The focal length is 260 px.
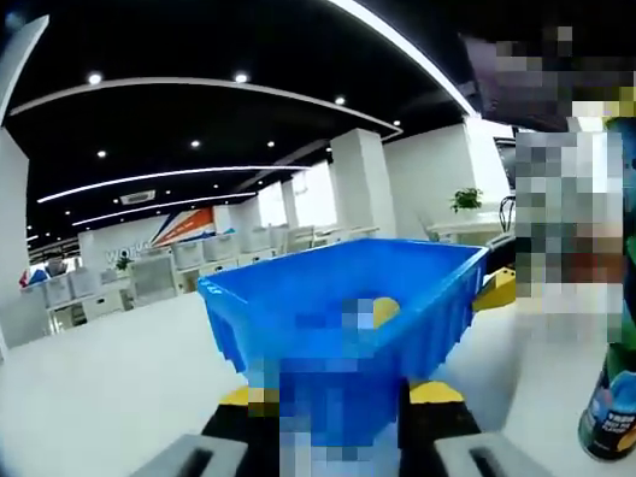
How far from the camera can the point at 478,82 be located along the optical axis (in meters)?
0.604

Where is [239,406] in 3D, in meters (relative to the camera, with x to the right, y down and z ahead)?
(-0.031, 0.062, 0.077)

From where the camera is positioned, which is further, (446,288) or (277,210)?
(277,210)

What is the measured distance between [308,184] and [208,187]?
8.864ft

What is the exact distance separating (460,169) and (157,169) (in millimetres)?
5871

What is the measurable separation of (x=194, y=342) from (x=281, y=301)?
0.273 m

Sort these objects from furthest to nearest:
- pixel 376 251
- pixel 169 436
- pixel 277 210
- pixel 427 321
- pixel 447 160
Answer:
1. pixel 277 210
2. pixel 447 160
3. pixel 376 251
4. pixel 169 436
5. pixel 427 321

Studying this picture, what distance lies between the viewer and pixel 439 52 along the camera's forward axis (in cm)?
213.9

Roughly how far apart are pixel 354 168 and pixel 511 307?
4.286 meters

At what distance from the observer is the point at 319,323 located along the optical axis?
246 millimetres

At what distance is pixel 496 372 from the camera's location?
0.173 m

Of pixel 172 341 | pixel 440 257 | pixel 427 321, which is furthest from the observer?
pixel 172 341

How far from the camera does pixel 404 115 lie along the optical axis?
4102mm

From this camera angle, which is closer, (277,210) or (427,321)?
(427,321)

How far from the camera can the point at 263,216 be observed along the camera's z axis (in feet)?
21.267

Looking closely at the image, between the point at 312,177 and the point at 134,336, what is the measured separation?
18.588 feet

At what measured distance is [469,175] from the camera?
3941mm

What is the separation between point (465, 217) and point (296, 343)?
2971 mm

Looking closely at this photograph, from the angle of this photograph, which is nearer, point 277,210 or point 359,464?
point 359,464

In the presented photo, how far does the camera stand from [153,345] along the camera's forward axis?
0.382 meters

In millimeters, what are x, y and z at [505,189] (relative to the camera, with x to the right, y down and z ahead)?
(3246, -943, 3513)

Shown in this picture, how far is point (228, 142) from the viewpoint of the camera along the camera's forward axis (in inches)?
169.49

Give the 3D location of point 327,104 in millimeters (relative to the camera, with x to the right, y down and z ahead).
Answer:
(94, -1984, 3371)
